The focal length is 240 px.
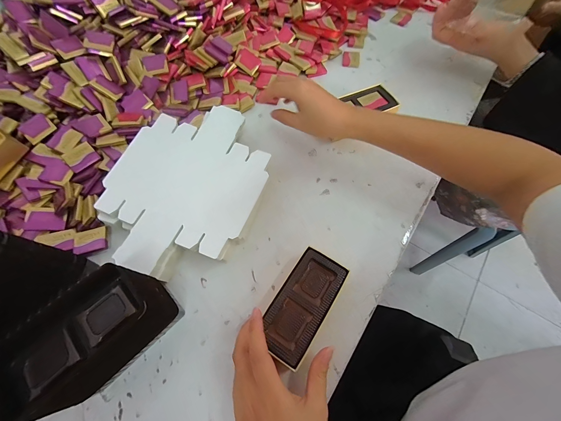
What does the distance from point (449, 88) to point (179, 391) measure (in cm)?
60.8

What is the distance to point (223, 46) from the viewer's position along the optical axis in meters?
0.43

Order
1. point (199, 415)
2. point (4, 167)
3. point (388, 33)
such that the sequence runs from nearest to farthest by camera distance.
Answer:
point (199, 415), point (4, 167), point (388, 33)

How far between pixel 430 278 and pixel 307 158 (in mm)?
924

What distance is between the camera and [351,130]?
0.936ft

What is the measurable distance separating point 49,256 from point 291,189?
27.6 centimetres

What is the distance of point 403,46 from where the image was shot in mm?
475

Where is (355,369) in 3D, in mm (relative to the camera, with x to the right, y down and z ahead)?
(120, 254, 384)

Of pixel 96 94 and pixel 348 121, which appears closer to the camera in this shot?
pixel 348 121

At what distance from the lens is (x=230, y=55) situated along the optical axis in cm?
43.2

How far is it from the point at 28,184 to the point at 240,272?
31.1 centimetres

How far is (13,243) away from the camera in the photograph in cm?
20.9

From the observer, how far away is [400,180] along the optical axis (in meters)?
0.35

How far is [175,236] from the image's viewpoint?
0.29m

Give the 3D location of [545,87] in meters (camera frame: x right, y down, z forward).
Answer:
(0.397, -0.184, 0.361)

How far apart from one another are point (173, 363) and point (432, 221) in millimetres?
1116

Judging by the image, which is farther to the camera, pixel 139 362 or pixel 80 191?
pixel 80 191

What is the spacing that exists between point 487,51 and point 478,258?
0.90 m

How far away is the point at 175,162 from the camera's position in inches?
12.91

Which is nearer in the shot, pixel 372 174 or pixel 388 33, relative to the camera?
pixel 372 174

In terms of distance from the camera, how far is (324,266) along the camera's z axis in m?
0.27

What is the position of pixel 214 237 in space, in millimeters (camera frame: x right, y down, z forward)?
(-79, 33, 286)

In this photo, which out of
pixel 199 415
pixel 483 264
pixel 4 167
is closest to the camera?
pixel 199 415
